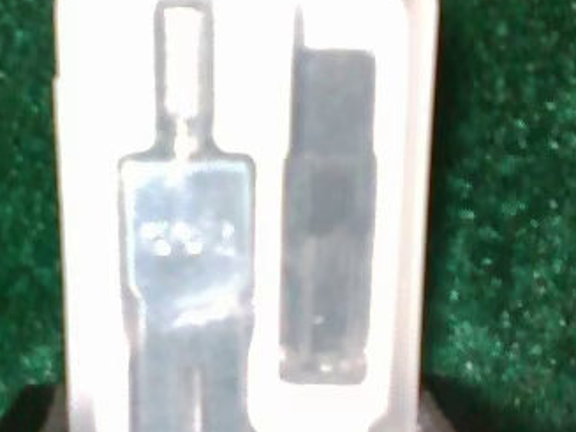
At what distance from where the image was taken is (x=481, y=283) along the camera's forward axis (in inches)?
5.37

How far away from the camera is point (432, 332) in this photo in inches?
5.38

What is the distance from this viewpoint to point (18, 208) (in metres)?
0.133

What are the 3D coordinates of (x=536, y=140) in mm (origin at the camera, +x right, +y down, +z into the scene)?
(30, -9, 133)

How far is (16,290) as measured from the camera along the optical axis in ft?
0.442

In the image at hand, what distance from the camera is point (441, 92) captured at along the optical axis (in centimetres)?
13.1

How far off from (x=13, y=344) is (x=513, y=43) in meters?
0.073

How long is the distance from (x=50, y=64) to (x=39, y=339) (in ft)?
0.117

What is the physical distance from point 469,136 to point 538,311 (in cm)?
2.4

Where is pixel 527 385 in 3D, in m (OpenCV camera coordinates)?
(0.030, 0.021, 0.139)

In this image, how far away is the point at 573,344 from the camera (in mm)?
139

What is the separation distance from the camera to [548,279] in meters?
0.137

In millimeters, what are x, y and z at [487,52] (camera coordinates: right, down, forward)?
(24, -20, 131)

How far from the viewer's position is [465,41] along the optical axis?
0.131 m

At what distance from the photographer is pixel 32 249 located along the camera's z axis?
13.4 centimetres
